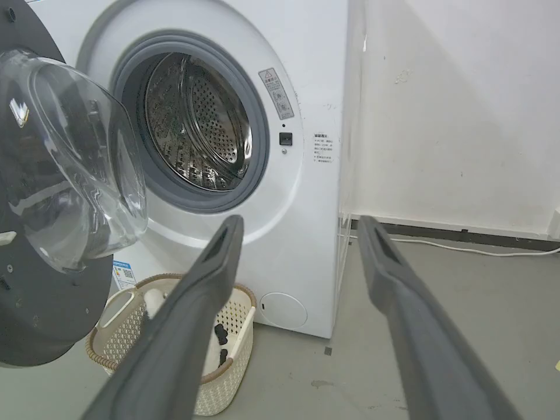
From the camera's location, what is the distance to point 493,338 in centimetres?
64.6

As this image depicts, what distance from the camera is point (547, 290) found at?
0.751 metres

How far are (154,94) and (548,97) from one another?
102.9 cm

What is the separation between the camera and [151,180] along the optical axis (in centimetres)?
61.9

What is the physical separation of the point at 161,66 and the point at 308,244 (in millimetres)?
485

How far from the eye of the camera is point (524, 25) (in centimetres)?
67.5

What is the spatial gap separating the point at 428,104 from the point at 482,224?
45.2cm

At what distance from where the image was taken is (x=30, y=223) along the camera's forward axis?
11.63 inches

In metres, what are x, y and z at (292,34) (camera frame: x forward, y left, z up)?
(0.394, -0.017, 0.246)

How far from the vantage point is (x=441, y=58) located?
765 millimetres

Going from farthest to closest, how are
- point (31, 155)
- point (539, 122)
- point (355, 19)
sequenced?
point (539, 122) > point (355, 19) > point (31, 155)

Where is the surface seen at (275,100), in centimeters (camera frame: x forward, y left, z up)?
(46.1, 0.8, 17.8)

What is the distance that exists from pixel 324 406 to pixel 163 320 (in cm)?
60.7

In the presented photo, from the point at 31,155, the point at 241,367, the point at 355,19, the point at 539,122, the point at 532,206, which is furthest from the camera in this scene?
the point at 532,206

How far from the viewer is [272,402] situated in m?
0.562

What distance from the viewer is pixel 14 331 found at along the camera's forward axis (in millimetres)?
259

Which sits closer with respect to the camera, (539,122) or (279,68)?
(279,68)

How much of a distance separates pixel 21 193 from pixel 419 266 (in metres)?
0.943

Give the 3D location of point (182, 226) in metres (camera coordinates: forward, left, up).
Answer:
(0.650, 0.217, -0.037)

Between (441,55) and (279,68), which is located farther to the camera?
(441,55)

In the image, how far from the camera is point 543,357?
23.12 inches

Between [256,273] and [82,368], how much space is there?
452mm

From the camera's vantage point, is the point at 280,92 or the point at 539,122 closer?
the point at 280,92
